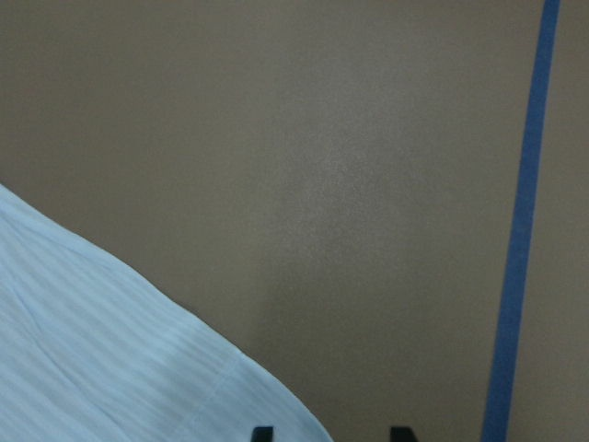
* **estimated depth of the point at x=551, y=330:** 19 centimeters
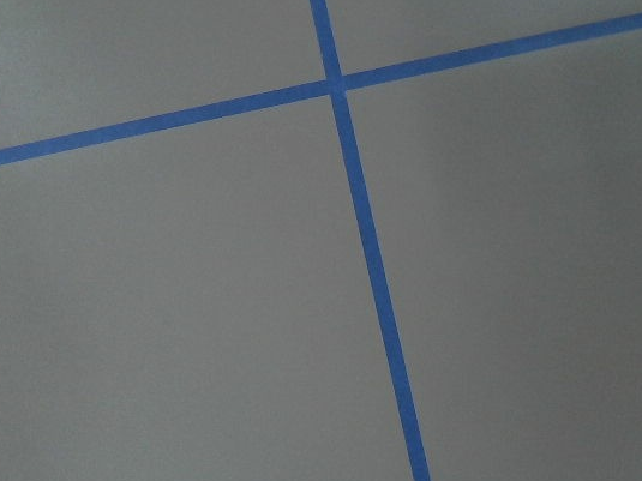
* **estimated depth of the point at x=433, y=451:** 34 centimeters
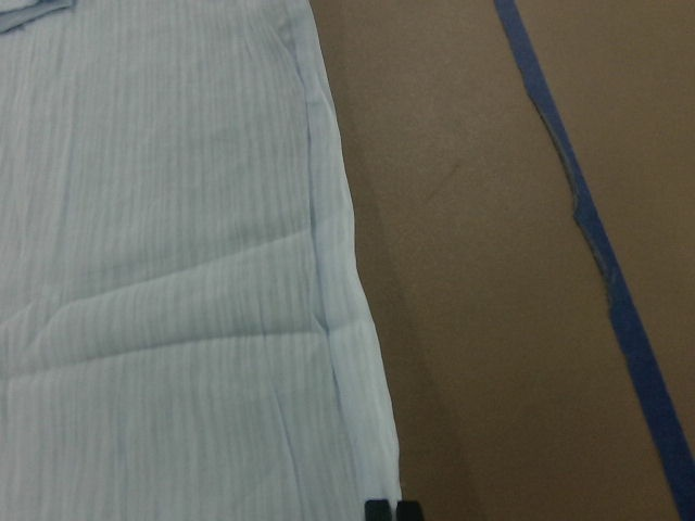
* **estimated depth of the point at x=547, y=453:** 16 centimeters
